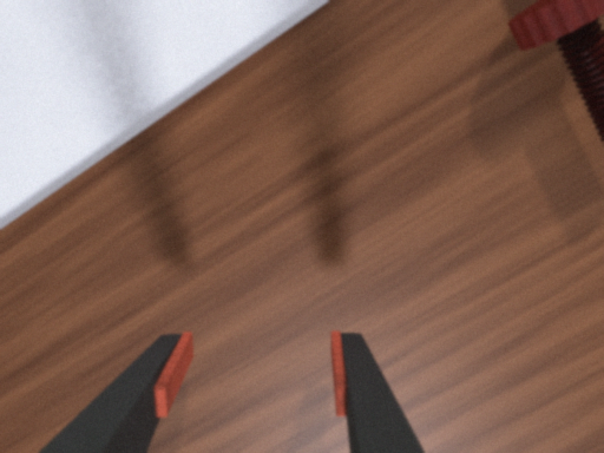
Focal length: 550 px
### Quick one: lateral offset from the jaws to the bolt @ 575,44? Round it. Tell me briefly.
Looks like 6 cm right.

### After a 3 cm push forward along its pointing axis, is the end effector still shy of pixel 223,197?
No.

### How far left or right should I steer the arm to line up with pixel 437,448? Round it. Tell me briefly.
I'd say 4 cm right.

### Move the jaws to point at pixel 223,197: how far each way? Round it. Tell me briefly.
Jog 1 cm left and 3 cm up.

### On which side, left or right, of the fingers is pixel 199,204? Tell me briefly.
Left.

